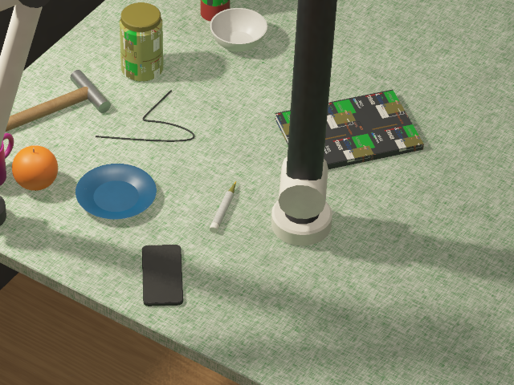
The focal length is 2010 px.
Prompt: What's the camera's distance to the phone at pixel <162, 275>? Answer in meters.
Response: The distance between the lens and the phone at pixel <162, 275> is 3.50 m.

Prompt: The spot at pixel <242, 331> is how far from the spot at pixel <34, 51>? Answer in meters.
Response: From the spot at pixel <34, 51> to the spot at pixel <242, 331> it is 1.17 m.

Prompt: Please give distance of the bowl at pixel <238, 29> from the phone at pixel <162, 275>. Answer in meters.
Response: The bowl at pixel <238, 29> and the phone at pixel <162, 275> sit about 0.70 m from each other.

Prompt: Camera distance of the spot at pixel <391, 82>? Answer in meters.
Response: The spot at pixel <391, 82> sits 3.90 m from the camera.

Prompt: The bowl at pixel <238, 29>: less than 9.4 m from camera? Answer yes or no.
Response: yes

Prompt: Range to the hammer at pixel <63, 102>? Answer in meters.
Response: From the lens, the hammer at pixel <63, 102> is about 3.80 m away.

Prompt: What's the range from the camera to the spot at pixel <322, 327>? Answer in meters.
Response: The distance from the camera to the spot at pixel <322, 327> is 3.43 m.

